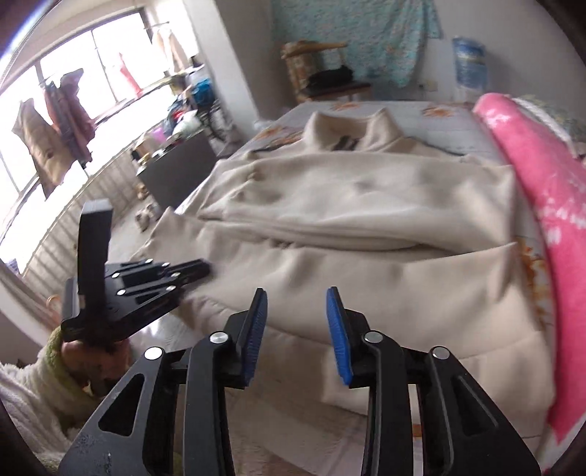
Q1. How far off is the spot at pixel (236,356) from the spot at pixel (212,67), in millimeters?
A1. 1975 millimeters

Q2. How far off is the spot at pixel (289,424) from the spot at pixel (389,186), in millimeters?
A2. 262 millimeters

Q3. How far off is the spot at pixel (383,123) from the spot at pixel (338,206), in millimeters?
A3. 182 millimeters

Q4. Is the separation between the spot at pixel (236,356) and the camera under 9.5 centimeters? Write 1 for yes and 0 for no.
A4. 1

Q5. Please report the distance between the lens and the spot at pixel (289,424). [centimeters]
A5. 13.0 centimeters

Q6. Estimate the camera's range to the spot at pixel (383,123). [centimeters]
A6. 30.7 centimeters

